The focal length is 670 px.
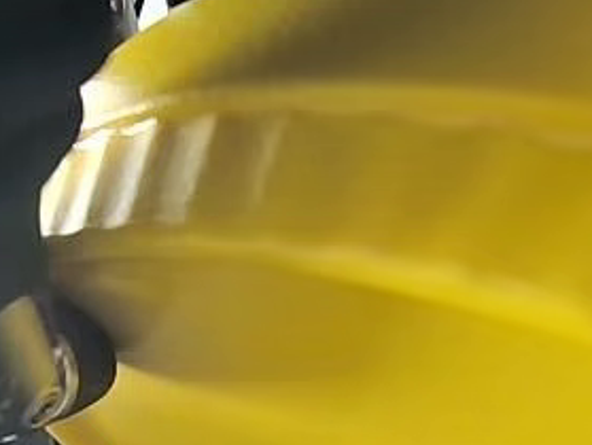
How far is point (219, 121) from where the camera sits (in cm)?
7.5

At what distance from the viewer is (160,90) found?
0.082 m

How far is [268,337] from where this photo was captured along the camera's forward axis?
0.337ft

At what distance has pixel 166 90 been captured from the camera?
81 mm

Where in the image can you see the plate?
(531, 403)

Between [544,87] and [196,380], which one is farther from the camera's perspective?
[196,380]

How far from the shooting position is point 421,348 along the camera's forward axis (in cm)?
9.3

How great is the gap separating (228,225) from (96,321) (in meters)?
0.047

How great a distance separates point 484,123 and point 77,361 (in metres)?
0.073

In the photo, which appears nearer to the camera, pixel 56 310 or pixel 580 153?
pixel 580 153

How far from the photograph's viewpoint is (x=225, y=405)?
128 mm

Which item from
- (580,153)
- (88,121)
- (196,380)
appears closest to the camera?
(580,153)

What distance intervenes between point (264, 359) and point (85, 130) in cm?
4.7

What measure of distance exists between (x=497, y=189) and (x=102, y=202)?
4.8 centimetres

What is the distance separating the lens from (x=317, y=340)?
0.099 meters

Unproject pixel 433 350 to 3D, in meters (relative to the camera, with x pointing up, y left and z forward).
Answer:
(-0.018, -0.019, 0.092)

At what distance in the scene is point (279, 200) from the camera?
0.223ft

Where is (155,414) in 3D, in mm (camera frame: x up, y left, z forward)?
(-40, 29, 137)
